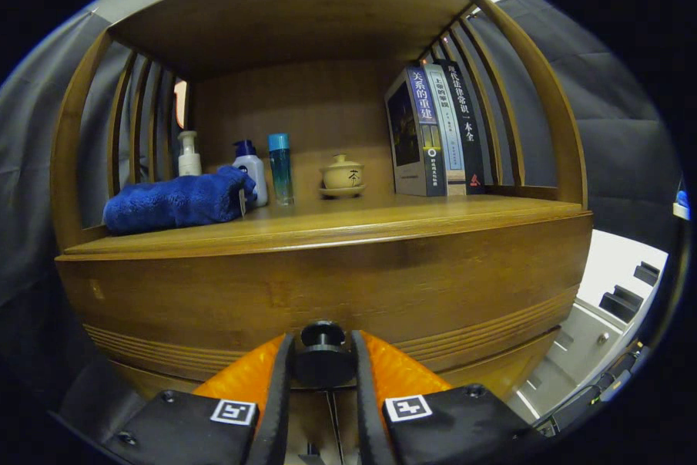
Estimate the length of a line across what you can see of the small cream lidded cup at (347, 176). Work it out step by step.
Physical size ≈ 7.1 cm
Edges: (322, 176), (362, 176)
Size in pixels = 362 − 322 = 40 px
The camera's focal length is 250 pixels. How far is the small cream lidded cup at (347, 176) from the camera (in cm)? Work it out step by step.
Distance from the camera = focal length × physical size / size in pixels = 250 × 7.1 / 40 = 44.4 cm
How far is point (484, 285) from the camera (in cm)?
16.2
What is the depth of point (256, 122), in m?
0.484
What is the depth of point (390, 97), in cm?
42.0
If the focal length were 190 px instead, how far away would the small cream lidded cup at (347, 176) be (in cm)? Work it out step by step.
Distance from the camera = focal length × physical size / size in pixels = 190 × 7.1 / 40 = 33.7 cm
